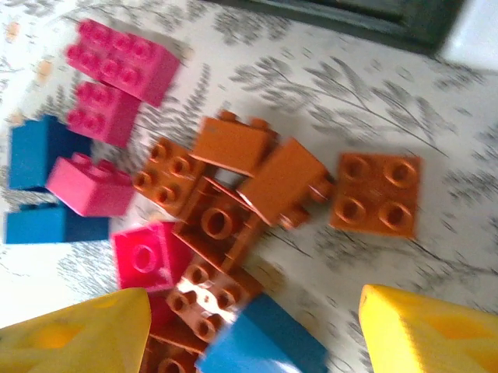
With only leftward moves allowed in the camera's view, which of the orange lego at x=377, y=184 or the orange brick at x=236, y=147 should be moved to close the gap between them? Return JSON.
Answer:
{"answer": "the orange lego"}
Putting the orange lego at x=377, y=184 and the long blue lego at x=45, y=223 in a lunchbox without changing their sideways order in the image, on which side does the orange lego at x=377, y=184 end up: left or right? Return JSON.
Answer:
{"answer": "right"}
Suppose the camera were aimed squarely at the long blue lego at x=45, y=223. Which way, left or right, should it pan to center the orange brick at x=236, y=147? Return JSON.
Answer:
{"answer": "right"}
